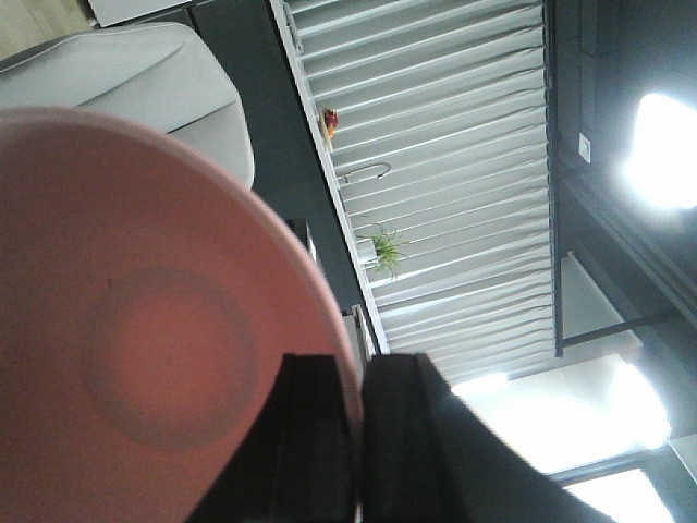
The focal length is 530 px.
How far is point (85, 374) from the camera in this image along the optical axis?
6.92 inches

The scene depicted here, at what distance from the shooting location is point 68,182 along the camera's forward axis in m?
0.142

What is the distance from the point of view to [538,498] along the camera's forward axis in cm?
7.3

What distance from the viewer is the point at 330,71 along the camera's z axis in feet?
11.592

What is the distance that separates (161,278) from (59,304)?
0.033 m

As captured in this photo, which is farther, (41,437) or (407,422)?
(41,437)

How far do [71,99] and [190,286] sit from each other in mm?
884

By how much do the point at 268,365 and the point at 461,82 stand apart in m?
3.735

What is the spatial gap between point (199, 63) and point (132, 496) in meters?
0.937

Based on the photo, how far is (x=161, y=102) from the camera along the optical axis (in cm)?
99.9

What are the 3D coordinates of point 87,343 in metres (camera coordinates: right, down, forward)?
(-0.083, 0.031, 0.174)

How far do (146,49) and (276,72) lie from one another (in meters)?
2.188

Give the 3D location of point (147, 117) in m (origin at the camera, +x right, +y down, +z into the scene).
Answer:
(-0.369, -0.246, 1.007)

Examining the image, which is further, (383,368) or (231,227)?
(231,227)

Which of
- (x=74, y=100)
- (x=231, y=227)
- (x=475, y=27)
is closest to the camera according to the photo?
(x=231, y=227)

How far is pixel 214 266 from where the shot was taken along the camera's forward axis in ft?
0.528

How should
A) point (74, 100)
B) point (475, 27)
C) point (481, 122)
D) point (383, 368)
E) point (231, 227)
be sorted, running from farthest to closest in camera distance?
point (481, 122) → point (475, 27) → point (74, 100) → point (231, 227) → point (383, 368)

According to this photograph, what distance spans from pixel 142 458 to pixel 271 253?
87 mm

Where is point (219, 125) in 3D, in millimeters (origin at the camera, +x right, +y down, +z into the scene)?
(-252, -246, 1078)

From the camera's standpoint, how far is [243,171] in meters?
1.111

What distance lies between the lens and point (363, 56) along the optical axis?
351.1cm

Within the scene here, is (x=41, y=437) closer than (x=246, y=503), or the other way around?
(x=246, y=503)

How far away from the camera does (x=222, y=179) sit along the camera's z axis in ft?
0.394
